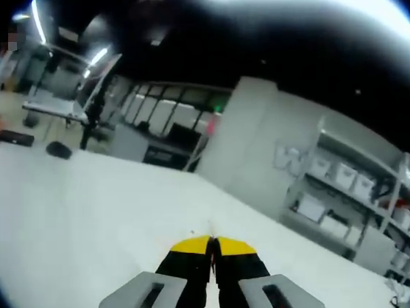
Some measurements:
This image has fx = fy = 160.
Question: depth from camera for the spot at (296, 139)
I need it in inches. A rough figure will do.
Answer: I'd estimate 90 in.

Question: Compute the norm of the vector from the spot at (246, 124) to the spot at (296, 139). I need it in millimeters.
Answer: Close to 901 mm.

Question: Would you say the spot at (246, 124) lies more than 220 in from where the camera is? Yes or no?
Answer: No

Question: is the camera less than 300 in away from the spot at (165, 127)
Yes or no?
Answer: Yes

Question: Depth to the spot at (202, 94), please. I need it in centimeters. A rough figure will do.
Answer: It's about 376 cm away.

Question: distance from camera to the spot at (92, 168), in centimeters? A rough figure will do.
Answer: Around 40 cm.

